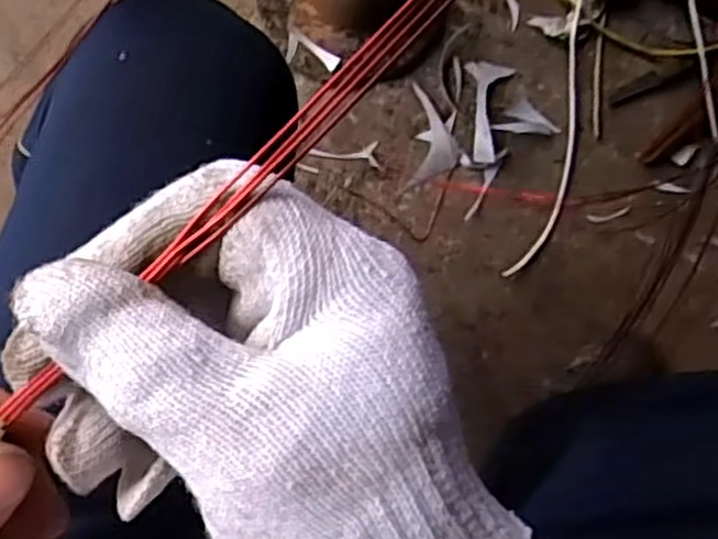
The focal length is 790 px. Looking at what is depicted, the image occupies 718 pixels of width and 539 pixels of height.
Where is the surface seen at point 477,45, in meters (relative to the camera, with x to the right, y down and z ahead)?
(0.133, -0.255, 0.932)

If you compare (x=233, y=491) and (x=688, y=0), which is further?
(x=688, y=0)

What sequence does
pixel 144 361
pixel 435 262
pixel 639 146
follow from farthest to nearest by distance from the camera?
pixel 639 146 → pixel 435 262 → pixel 144 361

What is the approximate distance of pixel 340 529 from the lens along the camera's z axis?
16.9cm

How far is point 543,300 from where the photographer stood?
2.933 feet

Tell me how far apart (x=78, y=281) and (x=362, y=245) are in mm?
66

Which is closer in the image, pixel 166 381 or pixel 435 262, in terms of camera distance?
pixel 166 381

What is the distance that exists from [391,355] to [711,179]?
870 mm

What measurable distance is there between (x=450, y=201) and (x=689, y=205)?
27.8 centimetres

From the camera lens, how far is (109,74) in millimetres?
337

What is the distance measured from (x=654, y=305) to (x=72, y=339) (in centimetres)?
84.9

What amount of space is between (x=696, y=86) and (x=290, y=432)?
35.70 inches

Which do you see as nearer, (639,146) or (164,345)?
(164,345)

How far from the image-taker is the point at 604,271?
909mm

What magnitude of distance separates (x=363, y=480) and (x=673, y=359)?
2.626 feet

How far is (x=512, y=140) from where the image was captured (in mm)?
900

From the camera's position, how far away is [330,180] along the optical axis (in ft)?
2.798

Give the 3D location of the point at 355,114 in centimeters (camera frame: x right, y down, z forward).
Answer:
(-0.5, -16.8, 87.3)

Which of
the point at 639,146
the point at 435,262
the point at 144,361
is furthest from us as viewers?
the point at 639,146

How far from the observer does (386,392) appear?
17.3 cm

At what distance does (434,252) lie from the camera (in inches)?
33.92

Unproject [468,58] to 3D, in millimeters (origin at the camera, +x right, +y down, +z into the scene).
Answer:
(122, -239, 926)

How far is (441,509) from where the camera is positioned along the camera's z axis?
17.9 cm
